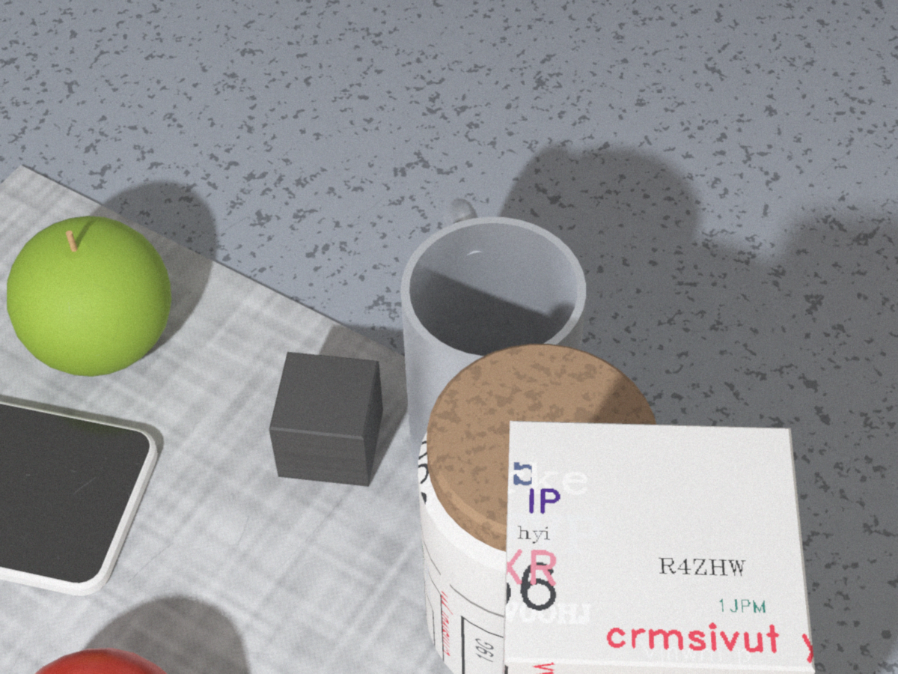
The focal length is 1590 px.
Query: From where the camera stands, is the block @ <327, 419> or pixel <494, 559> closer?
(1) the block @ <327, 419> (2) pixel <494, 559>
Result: (2)
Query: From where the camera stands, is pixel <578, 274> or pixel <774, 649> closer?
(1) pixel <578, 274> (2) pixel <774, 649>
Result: (2)
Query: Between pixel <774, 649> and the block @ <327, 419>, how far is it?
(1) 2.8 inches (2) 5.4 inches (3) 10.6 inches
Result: (3)
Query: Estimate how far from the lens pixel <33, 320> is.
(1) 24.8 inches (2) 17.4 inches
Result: (1)
